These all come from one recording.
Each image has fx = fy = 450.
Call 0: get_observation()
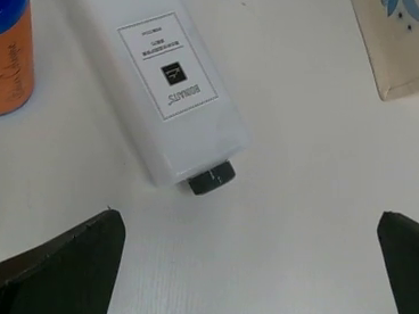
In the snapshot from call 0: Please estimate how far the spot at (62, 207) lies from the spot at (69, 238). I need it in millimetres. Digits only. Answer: 219
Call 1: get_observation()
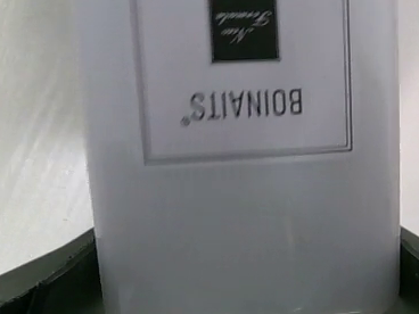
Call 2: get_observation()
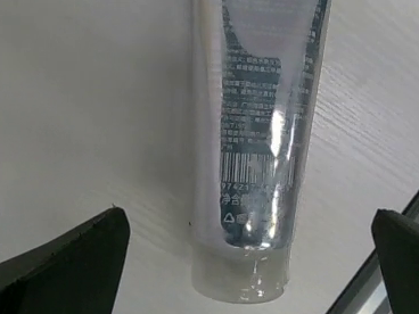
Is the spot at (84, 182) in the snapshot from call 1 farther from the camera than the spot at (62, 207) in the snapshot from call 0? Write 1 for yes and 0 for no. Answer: 0
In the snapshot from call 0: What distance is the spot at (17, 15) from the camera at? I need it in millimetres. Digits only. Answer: 209
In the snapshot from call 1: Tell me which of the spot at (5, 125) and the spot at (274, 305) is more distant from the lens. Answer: spot at (5, 125)
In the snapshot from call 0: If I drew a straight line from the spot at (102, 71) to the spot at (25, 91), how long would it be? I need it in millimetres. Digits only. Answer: 61
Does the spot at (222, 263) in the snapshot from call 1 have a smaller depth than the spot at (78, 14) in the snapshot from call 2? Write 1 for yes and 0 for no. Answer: 1
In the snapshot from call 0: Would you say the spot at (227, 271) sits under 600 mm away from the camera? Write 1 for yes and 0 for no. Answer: 1
